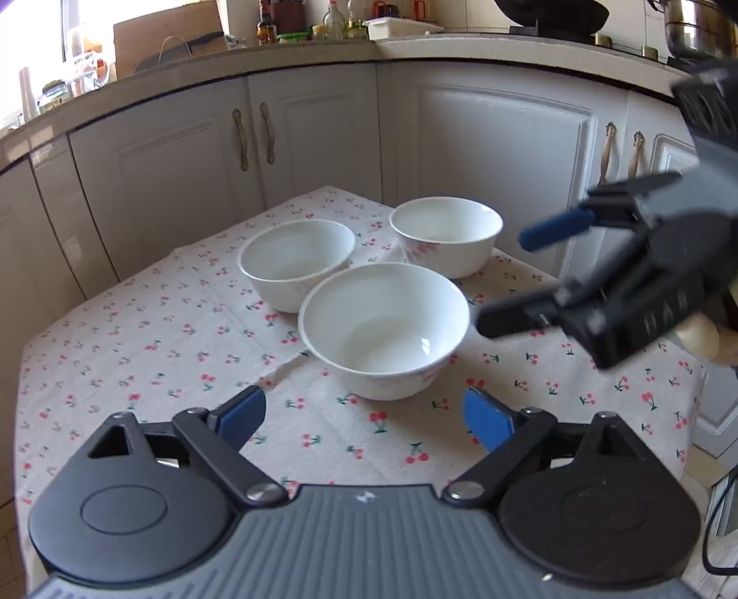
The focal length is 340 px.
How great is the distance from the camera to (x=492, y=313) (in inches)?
5.86

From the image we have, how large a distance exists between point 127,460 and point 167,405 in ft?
0.713

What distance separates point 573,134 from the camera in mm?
519

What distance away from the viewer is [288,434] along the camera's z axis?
22.1 cm

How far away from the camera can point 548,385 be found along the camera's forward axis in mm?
231

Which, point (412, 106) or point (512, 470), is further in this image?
point (412, 106)

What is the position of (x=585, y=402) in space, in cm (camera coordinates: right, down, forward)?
(16.5, 6.9, 21.4)

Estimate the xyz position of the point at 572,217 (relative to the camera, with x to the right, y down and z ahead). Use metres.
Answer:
(0.135, -0.061, 0.190)

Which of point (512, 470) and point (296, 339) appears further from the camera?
point (296, 339)

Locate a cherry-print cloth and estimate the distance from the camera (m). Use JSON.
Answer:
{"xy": [139, 349], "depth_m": 0.293}

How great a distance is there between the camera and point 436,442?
0.687 ft

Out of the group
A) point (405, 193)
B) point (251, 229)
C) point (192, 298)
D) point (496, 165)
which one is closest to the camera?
point (192, 298)

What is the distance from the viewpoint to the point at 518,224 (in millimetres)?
732

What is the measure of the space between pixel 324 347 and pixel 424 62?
0.772 m

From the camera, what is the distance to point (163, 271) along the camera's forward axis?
40.2 cm

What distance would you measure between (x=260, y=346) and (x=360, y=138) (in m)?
0.767

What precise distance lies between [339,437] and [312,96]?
2.534ft

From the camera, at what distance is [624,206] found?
0.152m
